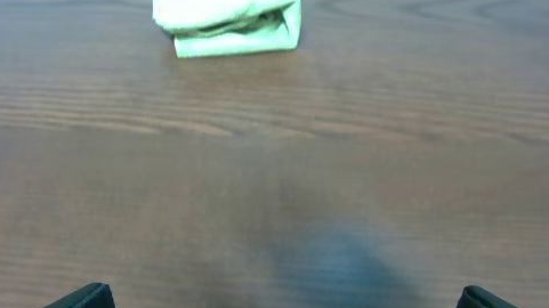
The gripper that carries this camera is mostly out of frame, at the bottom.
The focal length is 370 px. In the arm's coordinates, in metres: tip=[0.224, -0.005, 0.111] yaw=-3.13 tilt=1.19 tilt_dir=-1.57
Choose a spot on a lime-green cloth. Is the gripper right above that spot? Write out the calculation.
Lime-green cloth: at (226, 8)
Where the gripper would land: below the image
Gap right in the image ≈ -0.050 m
Gap up in the image ≈ 0.322 m
Image right, in the arm's axes = (cos(yaw), sin(yaw)) = (cos(-3.13), sin(-3.13)) = (-1.000, -0.012)
Image up, in the arm's axes = (-sin(yaw), cos(yaw)) = (0.012, -1.000)
Move = gap right × image right + gap up × image up = -0.050 × (-1.000, -0.012) + 0.322 × (0.012, -1.000) = (0.054, -0.321) m
New position = tip + move = (0.224, -0.005) + (0.054, -0.321) = (0.278, -0.326) m
Distance to move = √(0.054² + (-0.321)²) = 0.326 m
Lined up (within 0.02 m)? 0.326 ≥ 0.02, so no
